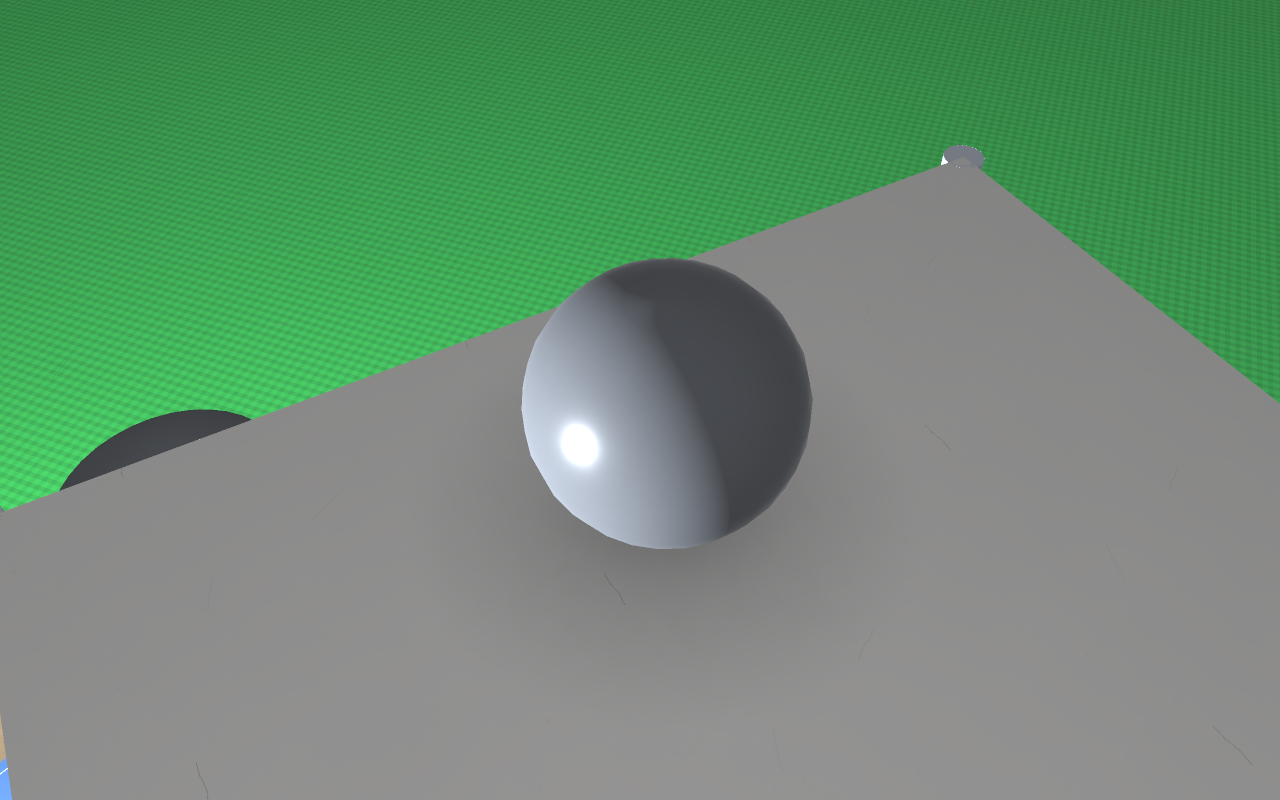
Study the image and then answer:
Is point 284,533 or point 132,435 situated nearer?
point 284,533

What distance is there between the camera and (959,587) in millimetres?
247

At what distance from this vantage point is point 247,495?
0.268 meters

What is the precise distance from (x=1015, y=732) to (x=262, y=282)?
3.475ft

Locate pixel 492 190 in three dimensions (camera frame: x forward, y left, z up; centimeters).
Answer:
(124.5, 17.6, 24.9)

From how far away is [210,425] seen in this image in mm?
985

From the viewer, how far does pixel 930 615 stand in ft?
0.796

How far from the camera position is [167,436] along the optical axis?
0.979 meters

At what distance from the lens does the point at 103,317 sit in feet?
3.629

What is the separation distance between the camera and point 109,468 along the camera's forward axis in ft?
3.133

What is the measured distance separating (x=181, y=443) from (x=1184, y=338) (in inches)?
35.30

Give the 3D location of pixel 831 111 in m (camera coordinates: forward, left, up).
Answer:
(1.348, -0.247, 0.372)

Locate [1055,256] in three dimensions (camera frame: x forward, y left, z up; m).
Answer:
(0.326, -0.130, 0.045)

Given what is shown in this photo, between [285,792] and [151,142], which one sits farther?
[151,142]

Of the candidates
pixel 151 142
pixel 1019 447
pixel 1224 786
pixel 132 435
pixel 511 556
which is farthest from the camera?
pixel 151 142

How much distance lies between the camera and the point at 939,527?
25.9 cm

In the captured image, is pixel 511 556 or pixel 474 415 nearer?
pixel 511 556

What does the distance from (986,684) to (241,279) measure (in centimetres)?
106.5

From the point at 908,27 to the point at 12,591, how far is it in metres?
1.465

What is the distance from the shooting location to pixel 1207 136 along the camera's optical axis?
1.302 meters

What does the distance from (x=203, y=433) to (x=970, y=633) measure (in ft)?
2.912

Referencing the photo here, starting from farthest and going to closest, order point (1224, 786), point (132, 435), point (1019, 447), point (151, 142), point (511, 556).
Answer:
point (151, 142), point (132, 435), point (1019, 447), point (511, 556), point (1224, 786)

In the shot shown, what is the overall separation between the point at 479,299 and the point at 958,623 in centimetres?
92.4
